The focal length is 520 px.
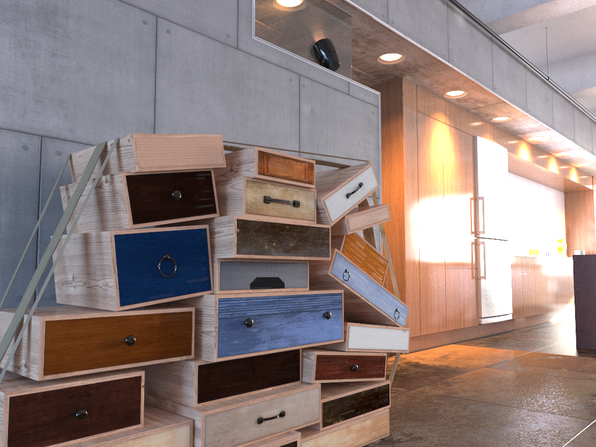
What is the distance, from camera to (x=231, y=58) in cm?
284

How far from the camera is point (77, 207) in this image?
6.04 ft

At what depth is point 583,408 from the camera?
295 cm

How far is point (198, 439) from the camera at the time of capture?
1.69 m

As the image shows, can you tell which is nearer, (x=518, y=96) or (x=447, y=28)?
(x=447, y=28)

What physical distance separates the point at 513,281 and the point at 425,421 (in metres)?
4.78

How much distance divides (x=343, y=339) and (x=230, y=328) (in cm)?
64

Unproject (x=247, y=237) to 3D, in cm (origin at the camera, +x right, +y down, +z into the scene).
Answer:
(-26, 1, 184)

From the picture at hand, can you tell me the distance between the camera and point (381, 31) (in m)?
4.15

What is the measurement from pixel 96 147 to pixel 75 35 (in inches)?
31.0

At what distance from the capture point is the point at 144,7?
2456mm

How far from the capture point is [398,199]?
16.6ft

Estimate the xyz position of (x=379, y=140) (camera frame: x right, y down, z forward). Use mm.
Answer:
(450, -710, 3883)

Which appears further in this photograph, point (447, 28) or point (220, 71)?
point (447, 28)

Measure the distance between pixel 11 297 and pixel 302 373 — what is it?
117 cm

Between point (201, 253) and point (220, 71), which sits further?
point (220, 71)

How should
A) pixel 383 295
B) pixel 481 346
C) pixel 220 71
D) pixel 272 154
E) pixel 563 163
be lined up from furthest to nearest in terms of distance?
pixel 563 163 > pixel 481 346 > pixel 220 71 > pixel 383 295 > pixel 272 154

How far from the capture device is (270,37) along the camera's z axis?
3.23 metres

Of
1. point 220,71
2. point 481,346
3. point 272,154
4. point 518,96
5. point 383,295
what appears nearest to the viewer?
point 272,154

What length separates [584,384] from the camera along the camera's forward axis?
141 inches

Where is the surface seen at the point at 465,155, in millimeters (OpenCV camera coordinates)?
(1722, -933, 6083)

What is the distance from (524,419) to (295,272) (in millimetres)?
1555

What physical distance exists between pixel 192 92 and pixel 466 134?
4250 millimetres
